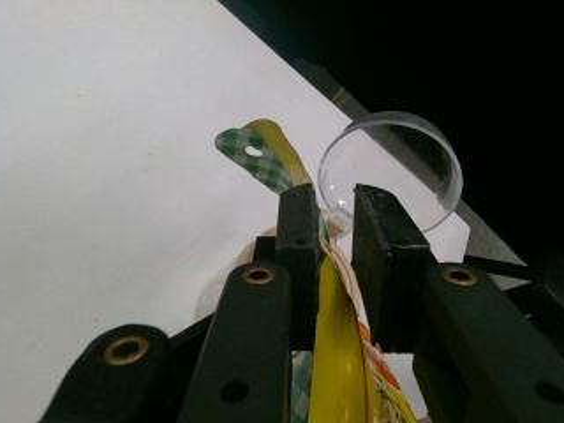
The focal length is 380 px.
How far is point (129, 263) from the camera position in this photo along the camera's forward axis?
27.5cm

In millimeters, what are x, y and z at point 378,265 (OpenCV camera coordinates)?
(21, 12, 83)

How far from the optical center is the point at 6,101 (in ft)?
0.934

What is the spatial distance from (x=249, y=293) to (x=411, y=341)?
0.131ft

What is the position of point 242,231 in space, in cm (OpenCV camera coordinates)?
(-3.3, 1.7, 32.9)

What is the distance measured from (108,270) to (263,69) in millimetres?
277

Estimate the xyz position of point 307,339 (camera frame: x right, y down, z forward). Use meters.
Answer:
(0.006, 0.028, 0.084)

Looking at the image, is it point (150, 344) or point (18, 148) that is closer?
point (150, 344)

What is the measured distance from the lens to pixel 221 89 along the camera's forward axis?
0.387 m

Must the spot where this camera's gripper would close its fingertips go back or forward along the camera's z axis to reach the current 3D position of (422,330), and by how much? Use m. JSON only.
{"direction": "back", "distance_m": 0.034}

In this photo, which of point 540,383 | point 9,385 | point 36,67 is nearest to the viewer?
point 540,383

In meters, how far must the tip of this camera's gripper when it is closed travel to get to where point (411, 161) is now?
0.120

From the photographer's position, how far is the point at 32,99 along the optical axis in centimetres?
29.4

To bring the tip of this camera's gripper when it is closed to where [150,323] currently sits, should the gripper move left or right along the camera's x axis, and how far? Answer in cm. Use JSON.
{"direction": "left", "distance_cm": 10.3}

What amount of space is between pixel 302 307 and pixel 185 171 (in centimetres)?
26.6

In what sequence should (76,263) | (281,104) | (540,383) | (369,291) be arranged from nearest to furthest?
(540,383) → (369,291) → (76,263) → (281,104)

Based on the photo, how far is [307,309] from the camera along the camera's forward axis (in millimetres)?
82

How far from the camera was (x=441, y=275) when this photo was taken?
73 mm

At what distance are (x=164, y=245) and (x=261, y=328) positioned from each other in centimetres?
24.6

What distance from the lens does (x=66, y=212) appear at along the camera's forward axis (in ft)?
0.888

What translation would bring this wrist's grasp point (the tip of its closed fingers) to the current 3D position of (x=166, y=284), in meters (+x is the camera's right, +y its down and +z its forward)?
(-0.098, 0.051, 0.170)

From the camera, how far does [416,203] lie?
22.2 centimetres

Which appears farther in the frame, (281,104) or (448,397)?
(281,104)

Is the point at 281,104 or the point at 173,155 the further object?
the point at 281,104

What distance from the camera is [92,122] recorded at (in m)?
0.309

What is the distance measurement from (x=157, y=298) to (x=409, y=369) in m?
0.234
